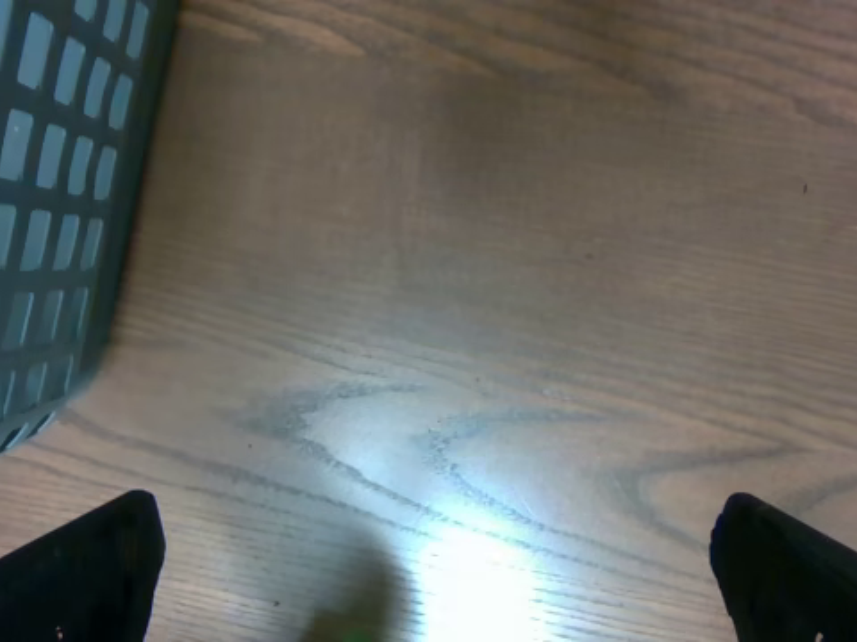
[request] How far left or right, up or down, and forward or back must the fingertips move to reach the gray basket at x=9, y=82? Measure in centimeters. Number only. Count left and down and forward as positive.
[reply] (15.4, -5.9, 15.6)
